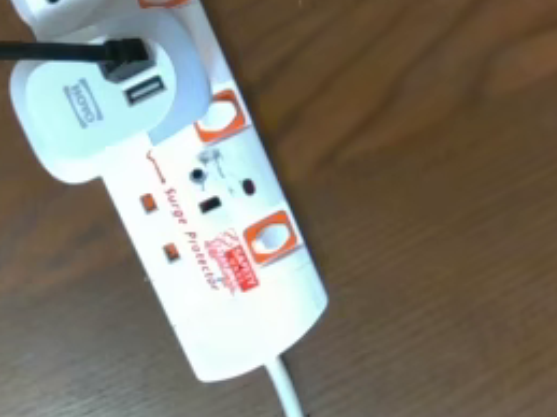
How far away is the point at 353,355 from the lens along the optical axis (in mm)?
329

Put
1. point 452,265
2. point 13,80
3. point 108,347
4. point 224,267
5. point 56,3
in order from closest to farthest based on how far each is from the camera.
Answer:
point 13,80, point 56,3, point 224,267, point 108,347, point 452,265

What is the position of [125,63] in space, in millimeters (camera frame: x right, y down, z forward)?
(-48, -46, 219)

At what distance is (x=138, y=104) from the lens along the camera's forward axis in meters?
0.24

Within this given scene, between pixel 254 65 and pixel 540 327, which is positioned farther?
pixel 540 327

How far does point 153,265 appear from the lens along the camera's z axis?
0.28 meters

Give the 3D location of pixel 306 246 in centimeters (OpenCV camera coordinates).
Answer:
(1.1, 1.7, 32.1)

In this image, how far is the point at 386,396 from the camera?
1.095 feet

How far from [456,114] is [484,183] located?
0.111 ft

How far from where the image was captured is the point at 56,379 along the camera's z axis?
305 millimetres

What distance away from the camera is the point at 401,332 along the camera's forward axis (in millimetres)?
332

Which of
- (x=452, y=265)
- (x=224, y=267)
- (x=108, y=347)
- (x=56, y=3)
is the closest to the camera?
(x=56, y=3)

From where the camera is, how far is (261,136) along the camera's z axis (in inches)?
12.32

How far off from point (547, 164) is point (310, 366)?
0.460 ft

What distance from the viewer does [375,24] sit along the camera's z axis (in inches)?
12.54

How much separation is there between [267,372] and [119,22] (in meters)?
0.17

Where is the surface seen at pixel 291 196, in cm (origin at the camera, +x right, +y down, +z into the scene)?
(0.5, -0.5, 31.8)

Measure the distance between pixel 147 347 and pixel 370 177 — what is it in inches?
4.98

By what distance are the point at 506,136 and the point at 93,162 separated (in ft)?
0.62

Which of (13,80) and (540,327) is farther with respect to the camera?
(540,327)

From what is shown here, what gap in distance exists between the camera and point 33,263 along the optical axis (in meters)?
0.30

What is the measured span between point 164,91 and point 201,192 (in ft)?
0.17

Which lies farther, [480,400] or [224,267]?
[480,400]
